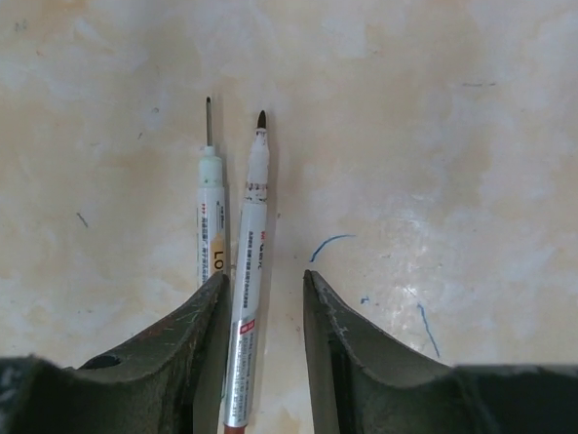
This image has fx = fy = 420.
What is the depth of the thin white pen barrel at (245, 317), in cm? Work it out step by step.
True size ≈ 12.3 cm
Endpoints: (236, 427), (261, 128)
Size in the image = √((261 - 236)² + (427 - 128)²) = 300 px
Distance from the camera = focal length · true size / size in the image = 420 · 12.3 / 300 = 17.2 cm
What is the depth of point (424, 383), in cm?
4.2
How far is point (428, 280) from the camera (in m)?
0.171
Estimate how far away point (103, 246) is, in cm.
17.9
